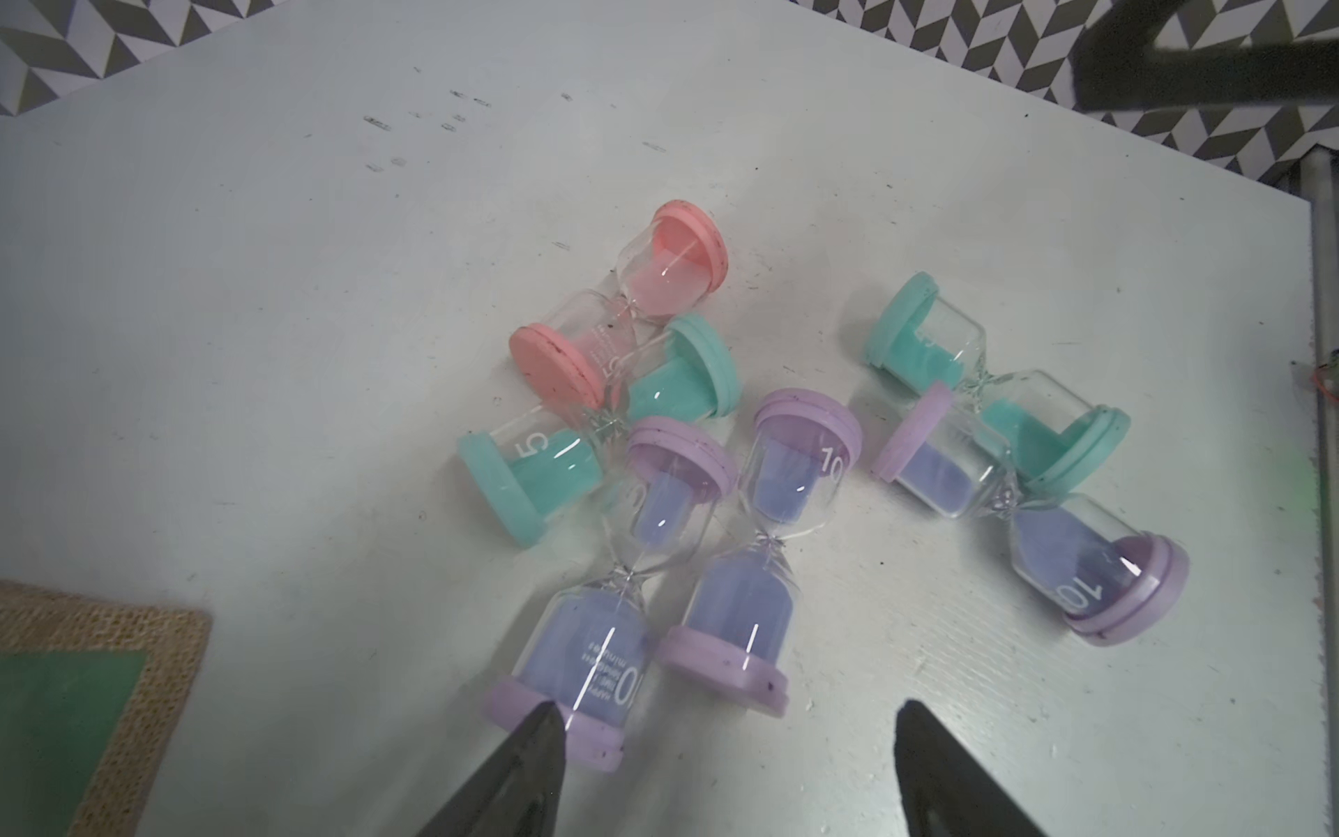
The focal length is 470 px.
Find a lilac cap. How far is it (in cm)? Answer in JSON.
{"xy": [699, 655], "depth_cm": 13.4}
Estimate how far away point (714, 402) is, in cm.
19.1
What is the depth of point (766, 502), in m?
0.173
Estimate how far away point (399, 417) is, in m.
0.202
